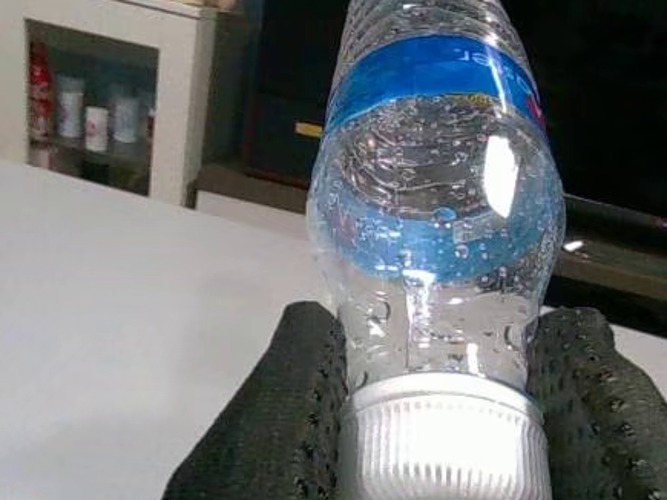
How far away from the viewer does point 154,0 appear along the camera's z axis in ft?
3.392

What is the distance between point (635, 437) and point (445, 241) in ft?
0.149

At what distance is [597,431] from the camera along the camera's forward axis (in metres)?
0.068

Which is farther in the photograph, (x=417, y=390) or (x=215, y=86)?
(x=215, y=86)

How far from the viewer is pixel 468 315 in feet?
0.305

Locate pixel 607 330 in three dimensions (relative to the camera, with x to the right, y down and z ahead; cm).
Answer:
(4.1, 1.2, 8.7)

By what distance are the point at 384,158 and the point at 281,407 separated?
5.6 cm

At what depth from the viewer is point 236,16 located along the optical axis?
1.168 metres

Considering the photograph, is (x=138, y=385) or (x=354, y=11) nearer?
(x=354, y=11)

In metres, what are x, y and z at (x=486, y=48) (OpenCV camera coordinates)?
(0.032, -0.042, 0.129)

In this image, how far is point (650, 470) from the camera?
59mm

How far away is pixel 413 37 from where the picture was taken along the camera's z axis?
0.427 feet

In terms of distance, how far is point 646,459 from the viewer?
2.37 inches

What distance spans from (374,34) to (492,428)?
0.321 feet

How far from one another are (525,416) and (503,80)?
70mm

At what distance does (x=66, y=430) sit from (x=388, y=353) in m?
0.227

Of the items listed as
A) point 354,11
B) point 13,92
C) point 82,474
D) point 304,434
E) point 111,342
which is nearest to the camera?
point 304,434

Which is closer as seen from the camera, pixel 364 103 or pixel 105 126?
pixel 364 103

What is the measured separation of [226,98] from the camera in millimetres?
1201

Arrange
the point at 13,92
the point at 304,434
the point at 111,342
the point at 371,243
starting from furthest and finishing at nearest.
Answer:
1. the point at 13,92
2. the point at 111,342
3. the point at 371,243
4. the point at 304,434

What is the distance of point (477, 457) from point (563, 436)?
0.52 inches

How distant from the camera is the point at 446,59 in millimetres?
122

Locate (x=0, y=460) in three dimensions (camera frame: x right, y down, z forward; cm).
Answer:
(-13.0, 8.3, 25.0)
